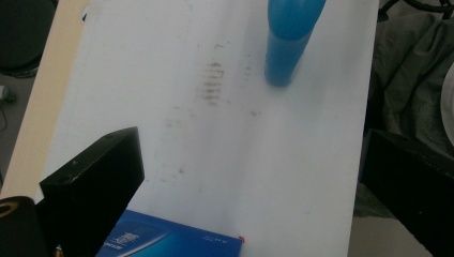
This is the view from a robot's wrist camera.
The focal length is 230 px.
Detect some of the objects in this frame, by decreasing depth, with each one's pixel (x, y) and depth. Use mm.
black round stool: [25, 25], 759 mm
dark green cloth: [412, 57], 421 mm
blue box: [135, 235], 279 mm
blue plastic bottle: [291, 23], 212 mm

